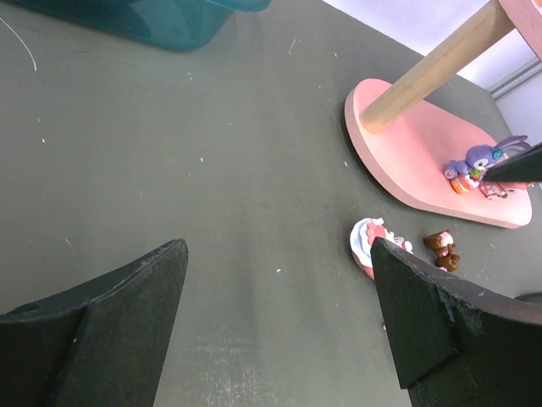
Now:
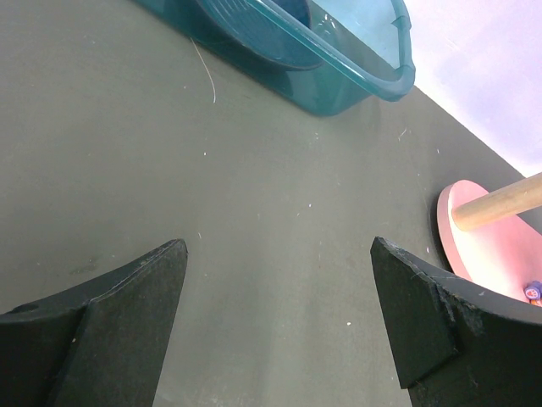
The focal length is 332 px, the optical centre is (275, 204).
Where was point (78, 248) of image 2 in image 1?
out of view
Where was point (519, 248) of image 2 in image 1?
[431, 132]
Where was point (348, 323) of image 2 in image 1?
[278, 270]
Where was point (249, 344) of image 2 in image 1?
hidden
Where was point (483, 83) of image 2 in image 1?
out of view
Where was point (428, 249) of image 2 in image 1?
[345, 163]
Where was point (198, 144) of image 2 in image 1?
[30, 131]
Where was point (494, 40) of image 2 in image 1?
out of view
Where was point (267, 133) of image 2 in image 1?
[123, 90]
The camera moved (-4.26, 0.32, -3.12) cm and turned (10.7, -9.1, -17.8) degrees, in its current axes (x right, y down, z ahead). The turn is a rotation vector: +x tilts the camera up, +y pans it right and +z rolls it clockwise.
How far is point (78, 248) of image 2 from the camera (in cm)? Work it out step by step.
In image 1: out of view, so can't triangulate
Estimated depth ≈ 19.0 cm
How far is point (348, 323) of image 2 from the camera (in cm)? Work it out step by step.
In image 1: (278, 270)
Lens distortion: small
Corrected for the turn = (278, 270) rotated by (-10.7, 9.1, 17.8) degrees = (300, 344)
Parallax in x = 300 - 348 = -48 px
Pixels from centre = 300 - 275 = 25 px
Depth = (focal length * move right - pixels from centre * move ahead) / parallax = (332 * (-4.26) - 25 * (-3.12)) / (-48) = (-1414.32 - (-78)) / (-48) = -1336.32 / (-48) = 27.8 cm
